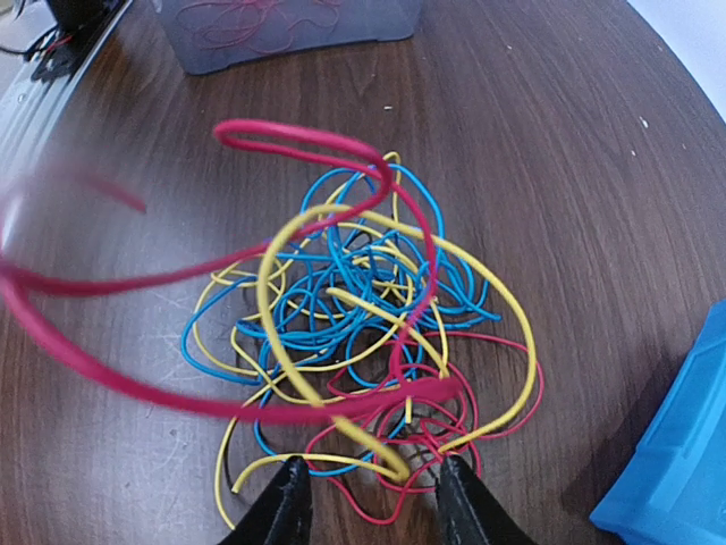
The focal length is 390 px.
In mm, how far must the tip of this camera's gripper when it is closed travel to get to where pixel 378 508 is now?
80

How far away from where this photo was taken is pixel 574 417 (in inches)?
6.68

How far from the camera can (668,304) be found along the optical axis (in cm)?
19.7

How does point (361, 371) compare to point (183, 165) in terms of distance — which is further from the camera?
point (183, 165)

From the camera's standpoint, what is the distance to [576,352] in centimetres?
18.4

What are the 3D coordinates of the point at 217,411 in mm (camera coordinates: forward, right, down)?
(163, -71, 66)

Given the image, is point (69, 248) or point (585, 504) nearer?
point (585, 504)

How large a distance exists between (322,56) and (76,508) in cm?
34.7

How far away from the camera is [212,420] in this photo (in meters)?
0.16

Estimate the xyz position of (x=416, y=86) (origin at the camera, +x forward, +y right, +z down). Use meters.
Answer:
(0.260, 0.035, -0.134)

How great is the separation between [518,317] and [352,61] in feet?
0.73

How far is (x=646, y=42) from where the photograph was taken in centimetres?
34.2

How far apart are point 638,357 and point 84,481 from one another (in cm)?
31.6

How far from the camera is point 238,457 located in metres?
0.16

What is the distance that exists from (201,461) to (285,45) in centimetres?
28.6

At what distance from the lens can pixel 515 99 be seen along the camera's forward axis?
261 millimetres

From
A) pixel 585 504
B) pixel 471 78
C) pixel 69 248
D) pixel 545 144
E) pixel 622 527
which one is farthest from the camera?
pixel 471 78

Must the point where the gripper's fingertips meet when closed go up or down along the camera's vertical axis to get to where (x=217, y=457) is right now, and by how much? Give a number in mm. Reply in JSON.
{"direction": "down", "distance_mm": 33}

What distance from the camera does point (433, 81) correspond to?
264 mm

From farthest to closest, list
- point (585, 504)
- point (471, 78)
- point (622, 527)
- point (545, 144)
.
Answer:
point (471, 78) > point (545, 144) > point (585, 504) > point (622, 527)

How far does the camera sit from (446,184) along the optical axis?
0.22 meters

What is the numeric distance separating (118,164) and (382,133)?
0.610 ft

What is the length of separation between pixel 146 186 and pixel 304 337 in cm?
14.8

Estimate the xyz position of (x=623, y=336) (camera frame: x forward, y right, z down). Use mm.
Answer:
(188, 148, 39)

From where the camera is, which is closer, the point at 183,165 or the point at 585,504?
the point at 585,504

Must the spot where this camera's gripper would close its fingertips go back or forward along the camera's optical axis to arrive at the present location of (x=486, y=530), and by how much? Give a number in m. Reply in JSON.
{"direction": "back", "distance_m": 0.035}

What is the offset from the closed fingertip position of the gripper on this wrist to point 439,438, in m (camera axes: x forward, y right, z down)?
(0.073, 0.031, 0.024)
